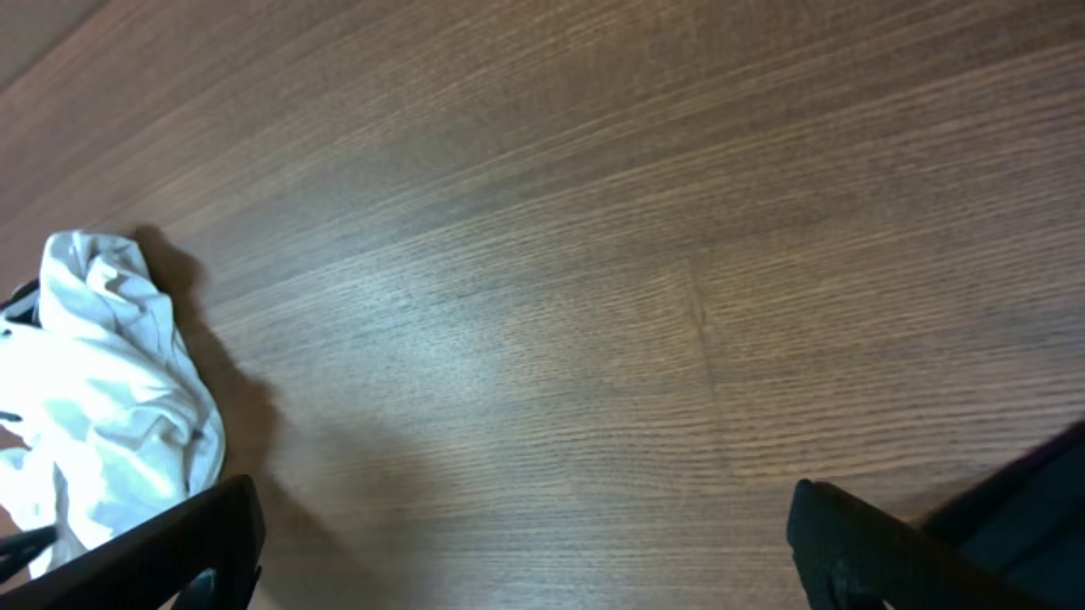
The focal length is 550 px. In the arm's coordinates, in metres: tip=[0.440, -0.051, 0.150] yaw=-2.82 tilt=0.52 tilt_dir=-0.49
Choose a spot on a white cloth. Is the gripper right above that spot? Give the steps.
White cloth: at (119, 429)
Where the gripper would land: (673, 362)
Gap right in the picture ≈ -0.313 m
Gap up in the picture ≈ -0.055 m
Picture right, in the arm's axes = (cos(yaw), sin(yaw)) = (cos(-2.82), sin(-2.82)) = (-0.949, -0.316)
Picture up, in the arm's axes = (-sin(yaw), cos(yaw)) = (0.316, -0.949)
Move = gap right × picture right + gap up × picture up = -0.313 × (-0.949, -0.316) + (-0.055) × (0.316, -0.949) = (0.280, 0.151) m
Target = tip + move = (0.440, -0.051) + (0.280, 0.151) = (0.720, 0.100) m
Length of the move = √(0.280² + 0.151²) = 0.318 m
Lined up (within 0.02 m)? 0.318 ≥ 0.02, so no
